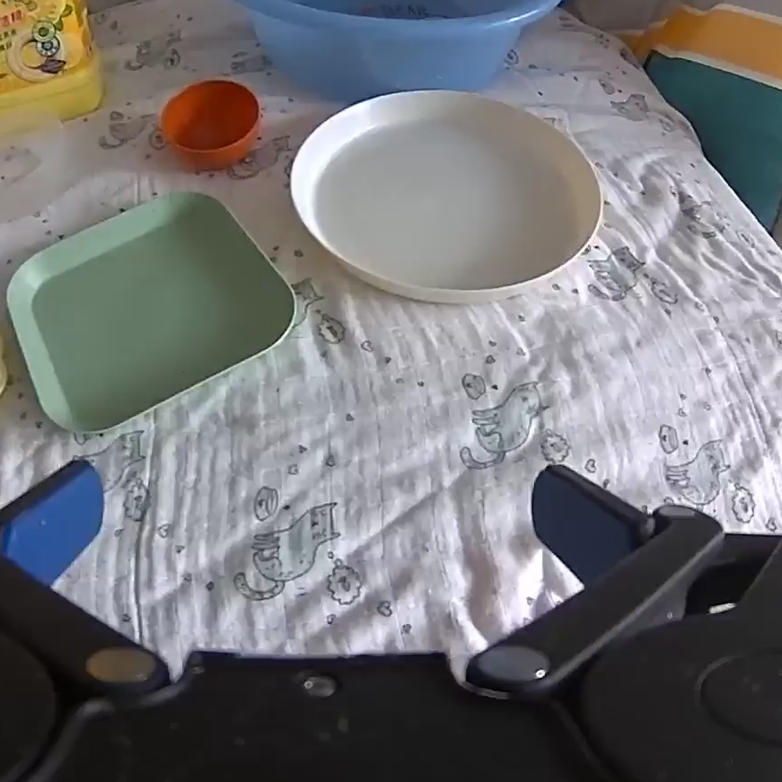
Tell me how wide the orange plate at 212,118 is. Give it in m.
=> 0.067
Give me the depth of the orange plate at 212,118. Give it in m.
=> 0.444
